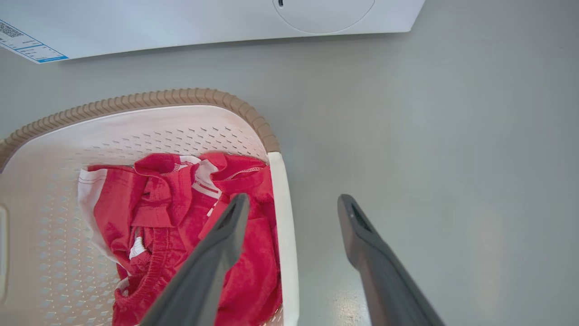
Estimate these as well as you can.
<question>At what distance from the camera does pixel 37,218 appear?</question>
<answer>roughly 7.2 inches</answer>
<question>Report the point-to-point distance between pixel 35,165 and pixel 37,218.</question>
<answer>roughly 2.0 inches</answer>
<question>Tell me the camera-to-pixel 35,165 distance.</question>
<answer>roughly 6.5 inches</answer>
